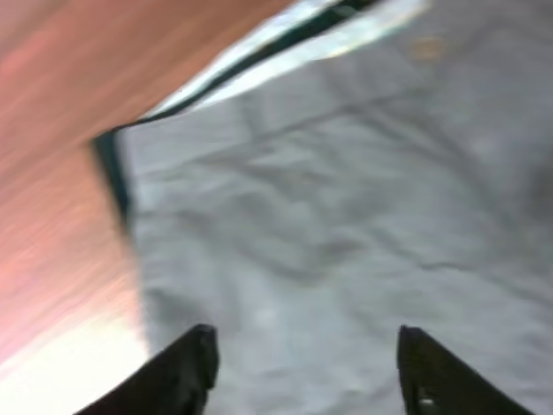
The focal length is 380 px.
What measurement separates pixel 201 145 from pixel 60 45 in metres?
0.183

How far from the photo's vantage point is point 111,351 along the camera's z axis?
0.923 feet

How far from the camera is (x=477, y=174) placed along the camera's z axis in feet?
0.683

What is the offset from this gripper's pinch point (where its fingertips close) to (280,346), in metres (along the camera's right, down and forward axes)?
(-0.005, 0.049, 0.132)

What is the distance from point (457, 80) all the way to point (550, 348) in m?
0.160

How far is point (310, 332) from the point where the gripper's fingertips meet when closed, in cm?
13.5

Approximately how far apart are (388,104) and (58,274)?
0.908 ft

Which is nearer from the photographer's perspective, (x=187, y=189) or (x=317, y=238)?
(x=317, y=238)

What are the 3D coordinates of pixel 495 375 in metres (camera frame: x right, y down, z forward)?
(0.119, 0.091, 0.191)

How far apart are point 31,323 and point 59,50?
22.8 centimetres

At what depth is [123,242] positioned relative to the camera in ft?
0.956

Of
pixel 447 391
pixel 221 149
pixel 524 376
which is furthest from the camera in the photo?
pixel 221 149

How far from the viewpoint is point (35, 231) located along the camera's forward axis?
31.6 centimetres

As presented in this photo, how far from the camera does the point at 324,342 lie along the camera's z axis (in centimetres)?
22.0

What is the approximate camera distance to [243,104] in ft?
0.849

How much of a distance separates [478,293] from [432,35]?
0.160 metres

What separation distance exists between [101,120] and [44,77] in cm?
7.6

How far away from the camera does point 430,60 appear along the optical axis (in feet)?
0.738

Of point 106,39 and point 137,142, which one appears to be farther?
point 106,39

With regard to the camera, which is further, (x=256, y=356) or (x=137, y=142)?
(x=137, y=142)

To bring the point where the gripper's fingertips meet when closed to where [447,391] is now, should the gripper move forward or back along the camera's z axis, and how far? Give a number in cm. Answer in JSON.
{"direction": "back", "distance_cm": 3.1}

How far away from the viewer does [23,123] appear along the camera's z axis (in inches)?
13.22

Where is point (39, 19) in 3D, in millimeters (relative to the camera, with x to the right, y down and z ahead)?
(-207, -166, 344)

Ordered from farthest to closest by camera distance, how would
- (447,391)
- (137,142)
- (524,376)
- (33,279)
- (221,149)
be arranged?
(33,279) → (137,142) → (221,149) → (524,376) → (447,391)

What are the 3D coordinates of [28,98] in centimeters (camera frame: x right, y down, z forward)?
(-21.3, -9.4, 33.8)

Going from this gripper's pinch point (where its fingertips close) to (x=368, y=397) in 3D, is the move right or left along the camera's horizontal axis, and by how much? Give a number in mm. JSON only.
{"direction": "right", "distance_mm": 45}

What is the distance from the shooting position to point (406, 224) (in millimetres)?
216
